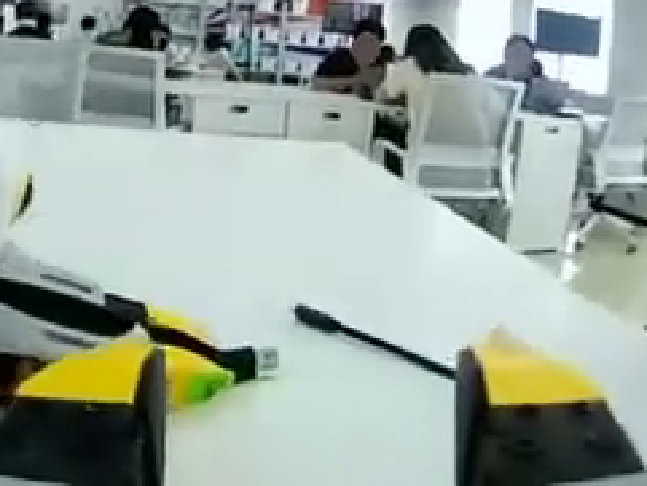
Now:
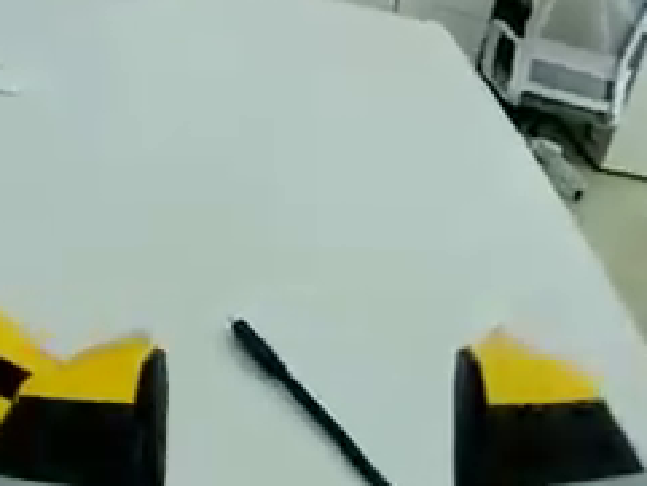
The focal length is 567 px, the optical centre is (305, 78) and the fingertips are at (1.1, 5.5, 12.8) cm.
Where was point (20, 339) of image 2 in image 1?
[180, 322]
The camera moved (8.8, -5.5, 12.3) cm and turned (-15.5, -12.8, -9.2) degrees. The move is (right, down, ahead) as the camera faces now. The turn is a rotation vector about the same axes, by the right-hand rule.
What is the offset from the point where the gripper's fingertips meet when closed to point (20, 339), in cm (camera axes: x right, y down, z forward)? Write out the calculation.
Match in image 1: (180, 322)
Lens distortion: too large to triangulate
Estimated depth ~ 16.9 cm
Right of the camera ~ -10.2 cm
Down from the camera ~ 9.3 cm
Offset = (right, down, depth) - fingertips = (-10.2, 9.3, 16.9) - (1.1, 5.5, 12.8) = (-11.3, 3.8, 4.1) cm
Would closing now pinch that exact spot? no
